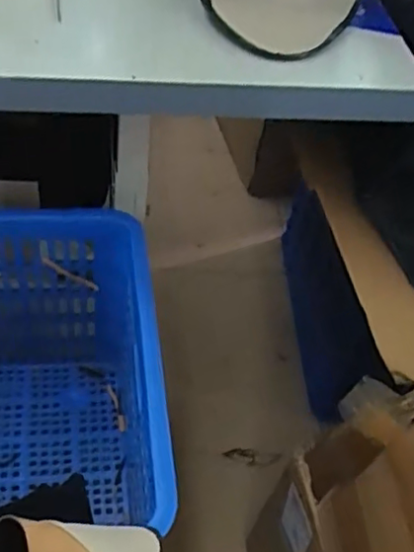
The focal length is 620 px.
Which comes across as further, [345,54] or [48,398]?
[48,398]

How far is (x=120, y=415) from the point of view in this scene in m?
0.873

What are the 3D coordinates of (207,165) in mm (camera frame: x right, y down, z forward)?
(-2, -283, 1632)

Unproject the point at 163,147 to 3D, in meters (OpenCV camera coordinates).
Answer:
(-0.110, -0.316, 1.566)

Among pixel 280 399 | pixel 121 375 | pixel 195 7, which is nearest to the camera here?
pixel 195 7

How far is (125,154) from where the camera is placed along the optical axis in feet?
2.753

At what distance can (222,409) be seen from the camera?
1.222 meters

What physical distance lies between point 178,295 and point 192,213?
340mm

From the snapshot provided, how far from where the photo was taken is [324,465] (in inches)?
28.50

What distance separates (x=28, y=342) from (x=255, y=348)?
1.952 ft

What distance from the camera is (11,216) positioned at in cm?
70.3

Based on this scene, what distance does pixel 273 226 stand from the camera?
1.755 m

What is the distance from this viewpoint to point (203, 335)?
1.346m

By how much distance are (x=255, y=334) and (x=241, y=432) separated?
0.259 meters

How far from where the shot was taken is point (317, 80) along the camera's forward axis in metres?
0.649

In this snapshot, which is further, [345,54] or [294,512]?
[294,512]

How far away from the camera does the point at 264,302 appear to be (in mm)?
1468

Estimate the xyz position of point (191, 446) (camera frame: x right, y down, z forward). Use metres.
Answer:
(-0.031, 0.336, 1.180)

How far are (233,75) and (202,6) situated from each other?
12.4cm

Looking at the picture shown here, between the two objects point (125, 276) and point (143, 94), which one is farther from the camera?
point (125, 276)

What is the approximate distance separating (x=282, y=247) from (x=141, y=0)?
0.937m

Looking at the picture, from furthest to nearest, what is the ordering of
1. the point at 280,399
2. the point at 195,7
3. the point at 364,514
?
1. the point at 280,399
2. the point at 195,7
3. the point at 364,514

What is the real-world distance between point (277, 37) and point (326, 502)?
0.537 meters
